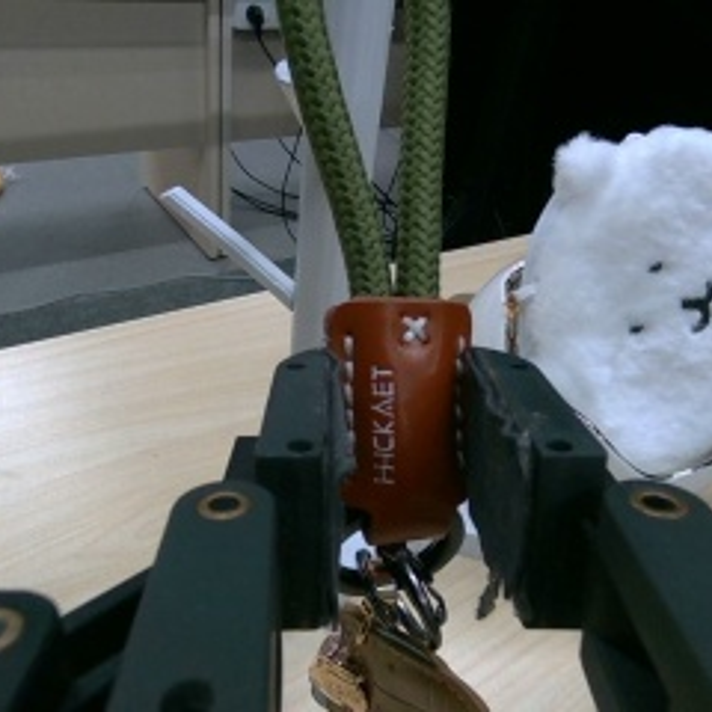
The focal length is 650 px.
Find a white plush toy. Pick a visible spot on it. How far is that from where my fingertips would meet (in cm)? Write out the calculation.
Where the fingertips would meet: pixel (405, 399), depth: about 11.4 cm
White plush toy: pixel (671, 244), depth: about 26.5 cm
Ahead = object depth - fingertip depth = 26.5 - 11.4 = 15.1 cm
Right of the fingertips: about 12.3 cm
Down from the fingertips: about -5.4 cm
Total distance = sqrt(ahead^2 + right^2 + down^2) = sqrt(15.1^2 + 12.3^2 + (-5.4)^2) = 20.2 cm
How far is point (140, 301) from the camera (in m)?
1.60
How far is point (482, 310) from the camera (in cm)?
29.3
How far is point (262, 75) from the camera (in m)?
1.56
